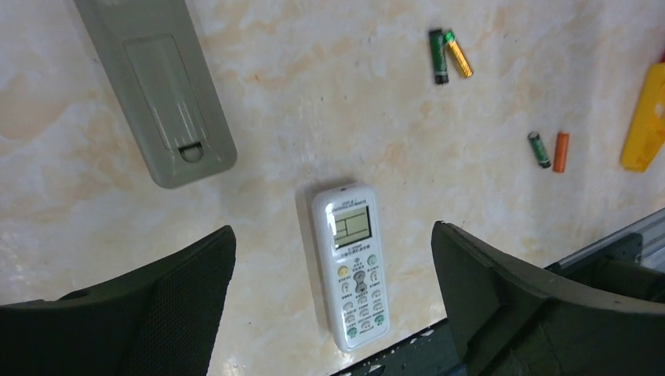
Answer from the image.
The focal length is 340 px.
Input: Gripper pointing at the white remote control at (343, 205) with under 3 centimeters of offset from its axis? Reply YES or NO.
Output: NO
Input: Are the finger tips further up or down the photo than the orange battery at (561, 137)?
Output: In the photo, the finger tips appear further down.
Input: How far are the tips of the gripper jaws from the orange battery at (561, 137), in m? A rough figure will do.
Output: It measures 0.33 meters.
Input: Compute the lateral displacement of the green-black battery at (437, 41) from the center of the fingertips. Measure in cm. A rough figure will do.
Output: 8 centimeters to the right, more or less.
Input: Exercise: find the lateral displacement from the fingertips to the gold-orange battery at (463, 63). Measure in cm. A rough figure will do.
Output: From here, 10 centimeters to the right.
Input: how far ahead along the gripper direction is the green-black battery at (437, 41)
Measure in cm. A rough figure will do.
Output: Approximately 18 centimeters.
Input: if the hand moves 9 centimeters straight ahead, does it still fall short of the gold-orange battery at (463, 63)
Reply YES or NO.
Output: YES
